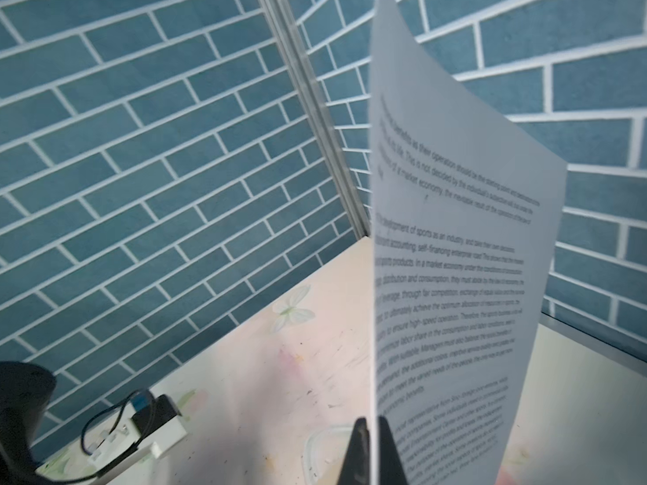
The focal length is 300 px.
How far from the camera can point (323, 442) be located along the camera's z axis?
325 millimetres

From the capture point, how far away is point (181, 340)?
0.620m

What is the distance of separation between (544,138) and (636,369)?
9.22 inches

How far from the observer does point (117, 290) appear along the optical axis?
557mm

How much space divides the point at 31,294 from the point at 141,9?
16.76 inches

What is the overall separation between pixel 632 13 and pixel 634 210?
5.15 inches

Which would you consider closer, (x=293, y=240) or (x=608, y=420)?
(x=608, y=420)

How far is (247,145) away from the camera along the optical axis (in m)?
0.583

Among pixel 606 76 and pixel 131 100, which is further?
pixel 131 100

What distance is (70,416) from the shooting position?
576 mm

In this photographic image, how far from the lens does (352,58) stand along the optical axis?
0.450 m

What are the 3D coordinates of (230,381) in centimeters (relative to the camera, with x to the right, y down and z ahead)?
(-14.3, 20.6, 47.9)

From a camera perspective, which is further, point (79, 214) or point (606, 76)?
point (79, 214)

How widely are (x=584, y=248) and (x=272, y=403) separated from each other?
0.411 m

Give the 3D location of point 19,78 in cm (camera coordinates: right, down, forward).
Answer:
(-38.1, -19.4, 45.7)

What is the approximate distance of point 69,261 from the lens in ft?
1.713

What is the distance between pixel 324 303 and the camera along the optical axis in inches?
20.84

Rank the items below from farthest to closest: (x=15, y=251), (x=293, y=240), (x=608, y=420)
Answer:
1. (x=293, y=240)
2. (x=15, y=251)
3. (x=608, y=420)

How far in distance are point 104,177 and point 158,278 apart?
170 mm

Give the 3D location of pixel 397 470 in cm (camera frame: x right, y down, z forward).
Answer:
(1.8, 5.1, 6.6)

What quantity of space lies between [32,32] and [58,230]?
240mm

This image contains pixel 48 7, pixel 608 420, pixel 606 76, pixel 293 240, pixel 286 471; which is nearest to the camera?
pixel 606 76

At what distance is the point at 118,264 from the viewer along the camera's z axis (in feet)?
1.800
